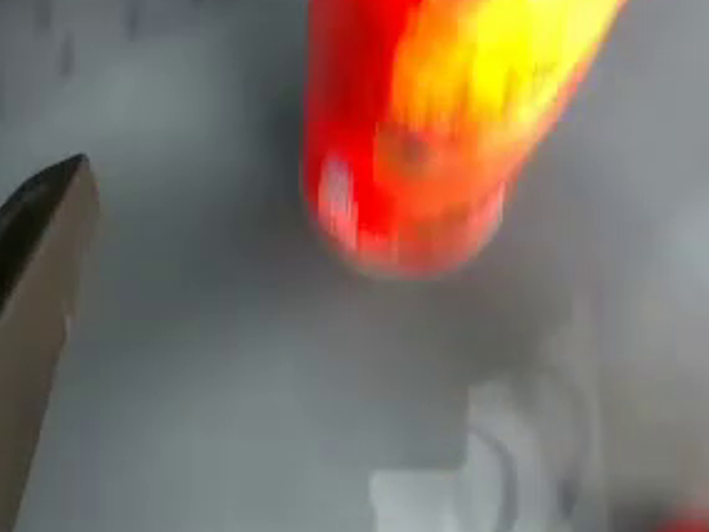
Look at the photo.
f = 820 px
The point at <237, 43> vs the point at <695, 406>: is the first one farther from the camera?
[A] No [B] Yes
B
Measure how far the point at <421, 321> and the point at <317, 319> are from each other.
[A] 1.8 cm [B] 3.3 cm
B
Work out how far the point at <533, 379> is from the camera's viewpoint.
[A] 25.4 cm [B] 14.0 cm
A
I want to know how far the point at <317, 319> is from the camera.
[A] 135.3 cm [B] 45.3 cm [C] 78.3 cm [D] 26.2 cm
D
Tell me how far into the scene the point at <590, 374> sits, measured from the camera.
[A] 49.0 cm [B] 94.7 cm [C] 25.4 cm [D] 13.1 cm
C
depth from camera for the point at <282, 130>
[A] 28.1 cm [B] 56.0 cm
A
